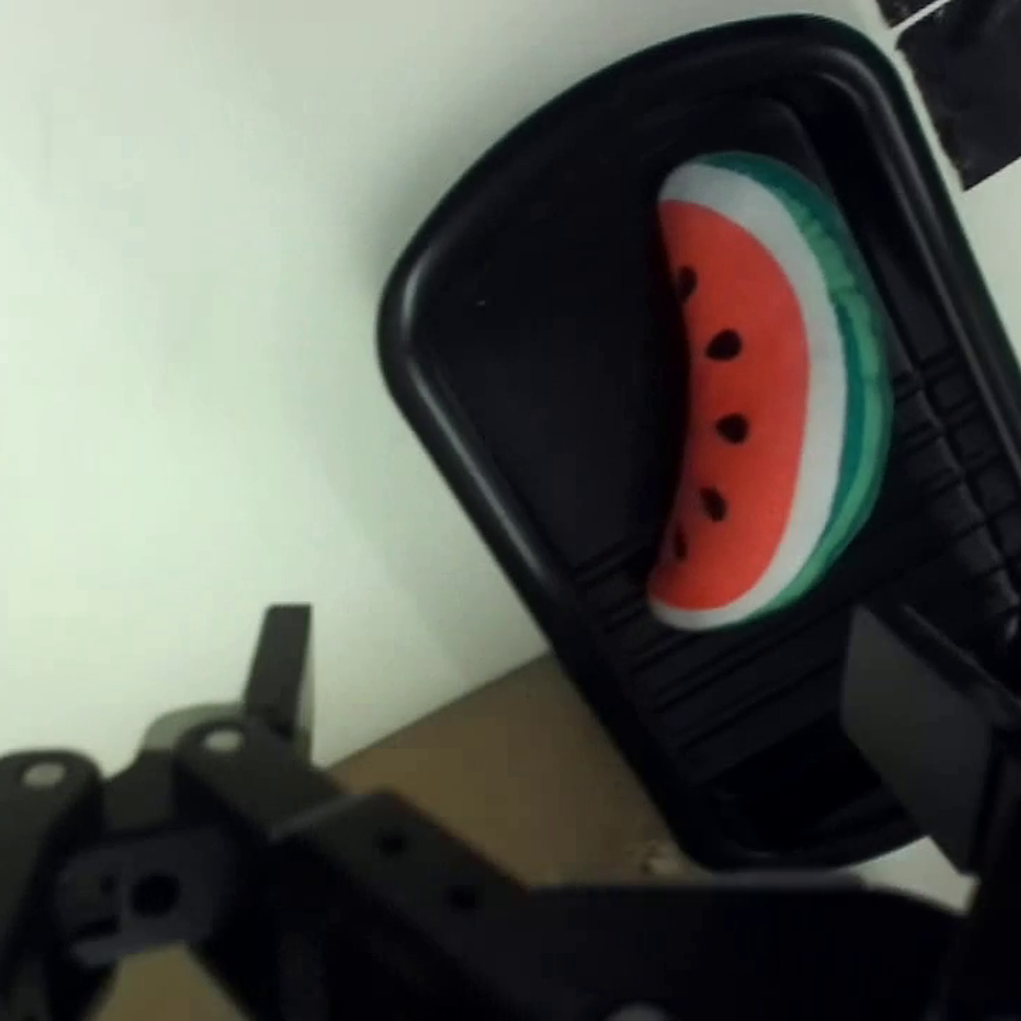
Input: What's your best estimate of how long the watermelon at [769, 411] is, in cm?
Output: 12 cm
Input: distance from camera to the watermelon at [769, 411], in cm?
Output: 28 cm
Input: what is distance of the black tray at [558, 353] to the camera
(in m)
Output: 0.30 m
